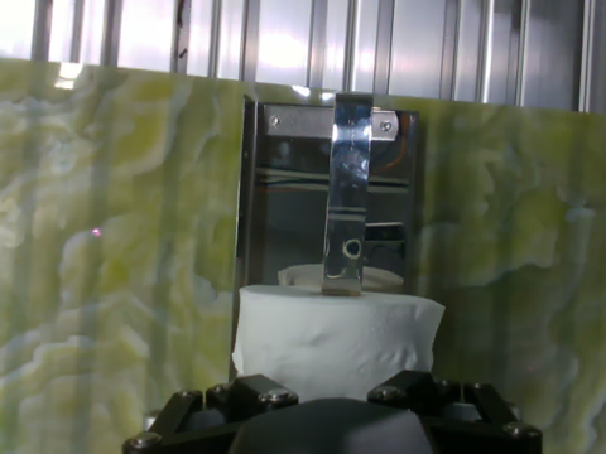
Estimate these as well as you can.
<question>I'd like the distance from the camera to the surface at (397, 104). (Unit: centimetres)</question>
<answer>33.4 cm</answer>
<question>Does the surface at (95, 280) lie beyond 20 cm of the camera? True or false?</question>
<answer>true</answer>
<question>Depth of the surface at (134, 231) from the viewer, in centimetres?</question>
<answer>33.5 cm</answer>
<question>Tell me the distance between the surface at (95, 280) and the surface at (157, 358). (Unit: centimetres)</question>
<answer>5.7 cm</answer>
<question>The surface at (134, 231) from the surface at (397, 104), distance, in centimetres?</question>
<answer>16.9 cm</answer>
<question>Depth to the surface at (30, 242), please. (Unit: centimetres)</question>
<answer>33.5 cm</answer>
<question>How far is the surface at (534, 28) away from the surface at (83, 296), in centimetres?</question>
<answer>30.8 cm</answer>
